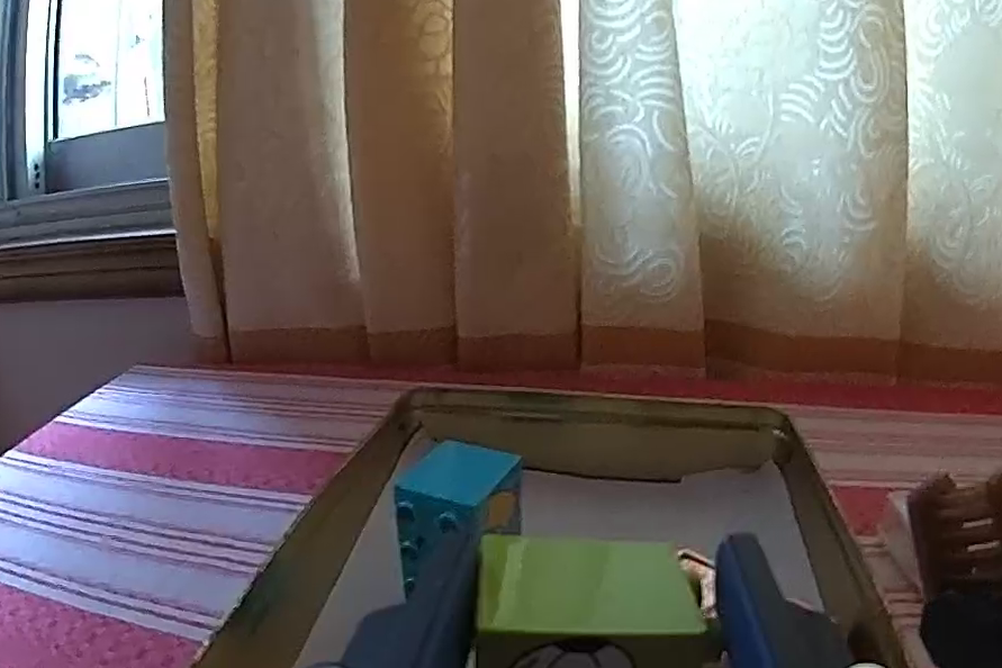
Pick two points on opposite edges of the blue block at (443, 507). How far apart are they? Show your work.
True size ≈ 4.7 cm
Endpoints: (398, 533), (520, 465)
Size in the image = √((520 - 398)² + (533 - 465)²) = 140 px
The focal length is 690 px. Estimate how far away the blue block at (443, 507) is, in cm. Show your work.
Depth = focal length · true size / size in the image = 690 · 4.7 / 140 = 23.2 cm
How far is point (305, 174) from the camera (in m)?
0.444
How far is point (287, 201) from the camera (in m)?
0.454
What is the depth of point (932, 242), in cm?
48.9
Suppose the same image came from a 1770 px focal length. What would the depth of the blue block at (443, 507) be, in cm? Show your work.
Depth = focal length · true size / size in the image = 1770 · 4.7 / 140 = 59.4 cm
